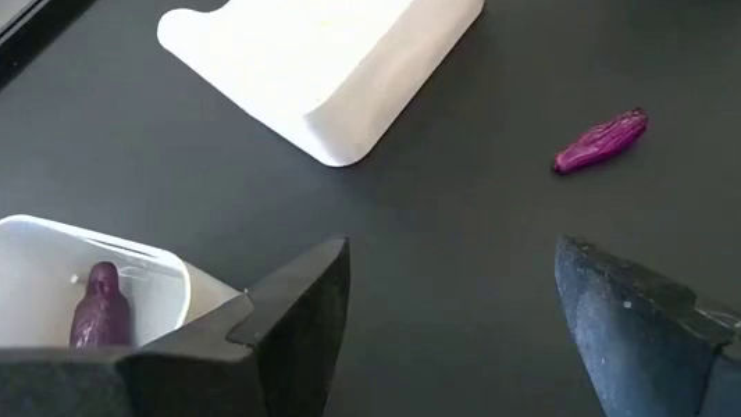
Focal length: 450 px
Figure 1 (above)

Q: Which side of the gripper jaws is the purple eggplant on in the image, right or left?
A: right
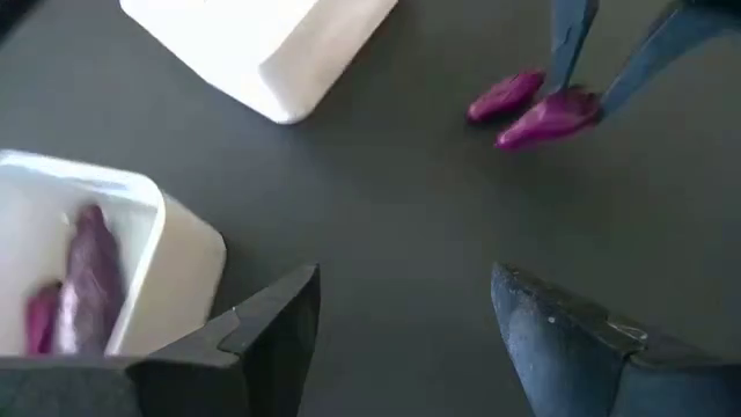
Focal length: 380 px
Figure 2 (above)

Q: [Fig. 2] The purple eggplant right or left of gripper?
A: left
